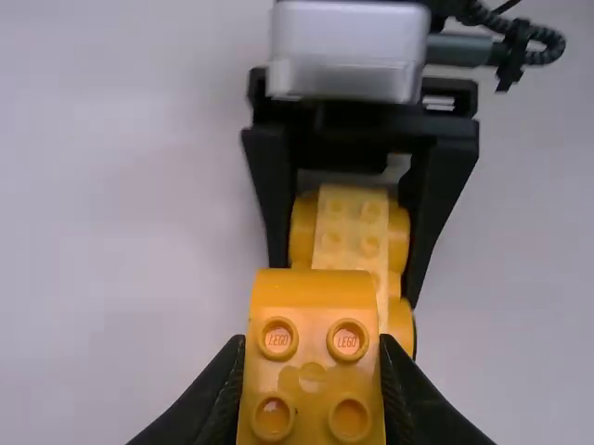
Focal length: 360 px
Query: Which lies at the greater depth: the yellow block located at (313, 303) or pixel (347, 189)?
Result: Pixel (347, 189), I'd say.
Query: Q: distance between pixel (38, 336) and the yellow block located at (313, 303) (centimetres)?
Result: Around 15.9 centimetres.
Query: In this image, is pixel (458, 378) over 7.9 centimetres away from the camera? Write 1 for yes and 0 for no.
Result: 1
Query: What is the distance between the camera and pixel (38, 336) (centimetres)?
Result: Estimated at 17.2 centimetres.
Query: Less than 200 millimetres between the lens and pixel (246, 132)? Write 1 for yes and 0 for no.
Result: 1
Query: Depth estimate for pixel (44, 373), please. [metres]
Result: Close to 0.164 metres.
